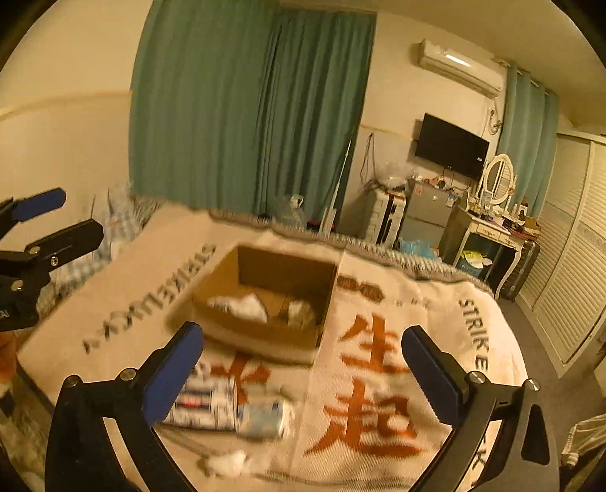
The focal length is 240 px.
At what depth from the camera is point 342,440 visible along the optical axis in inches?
9.89

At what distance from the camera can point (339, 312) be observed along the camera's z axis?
1.640ft

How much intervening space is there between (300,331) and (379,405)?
188mm

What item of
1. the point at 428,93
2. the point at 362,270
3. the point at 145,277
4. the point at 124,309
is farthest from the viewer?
the point at 428,93

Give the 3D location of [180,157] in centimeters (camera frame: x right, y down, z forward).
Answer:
(-71.3, -52.5, 119.3)

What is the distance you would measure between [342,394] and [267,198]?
228.8cm

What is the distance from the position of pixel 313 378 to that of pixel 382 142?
2104mm

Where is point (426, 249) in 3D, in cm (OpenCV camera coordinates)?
(91.5, 1.6, 160.6)

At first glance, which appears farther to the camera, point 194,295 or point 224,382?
point 194,295

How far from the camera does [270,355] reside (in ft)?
1.196

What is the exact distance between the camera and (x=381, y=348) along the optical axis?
0.426 m

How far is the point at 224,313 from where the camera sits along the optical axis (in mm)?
337

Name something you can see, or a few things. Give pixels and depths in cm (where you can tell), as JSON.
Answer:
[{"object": "dresser", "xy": [493, 236], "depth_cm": 159.6}, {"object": "small white wad", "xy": [227, 461]}, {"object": "open cardboard box", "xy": [262, 338], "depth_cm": 34.5}, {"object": "cream blanket", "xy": [401, 382], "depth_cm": 34.6}, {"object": "white sock", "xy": [244, 305], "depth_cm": 40.7}]

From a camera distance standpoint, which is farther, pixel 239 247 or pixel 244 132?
pixel 244 132

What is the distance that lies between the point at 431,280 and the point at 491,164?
77.27 inches

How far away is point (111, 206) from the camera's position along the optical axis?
601 millimetres

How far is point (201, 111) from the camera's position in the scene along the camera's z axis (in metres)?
1.209

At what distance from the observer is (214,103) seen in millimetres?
1297
